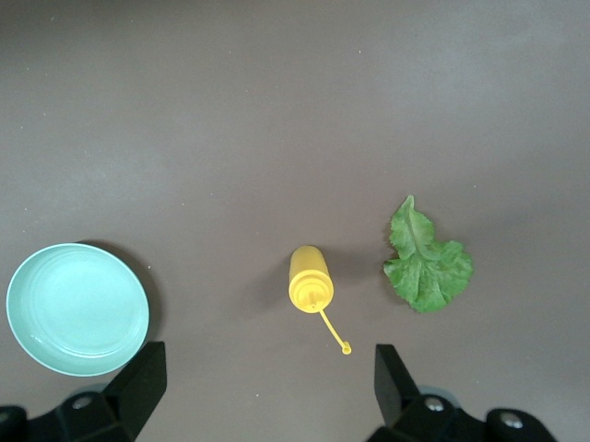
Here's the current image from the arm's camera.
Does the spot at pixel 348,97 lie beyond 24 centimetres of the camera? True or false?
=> True.
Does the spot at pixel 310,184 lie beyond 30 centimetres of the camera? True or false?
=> True.
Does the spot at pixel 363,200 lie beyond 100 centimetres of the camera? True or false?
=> False.
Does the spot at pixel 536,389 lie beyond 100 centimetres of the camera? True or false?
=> False.
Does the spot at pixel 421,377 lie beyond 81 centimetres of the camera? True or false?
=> False.
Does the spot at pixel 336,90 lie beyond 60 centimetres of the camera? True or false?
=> False.
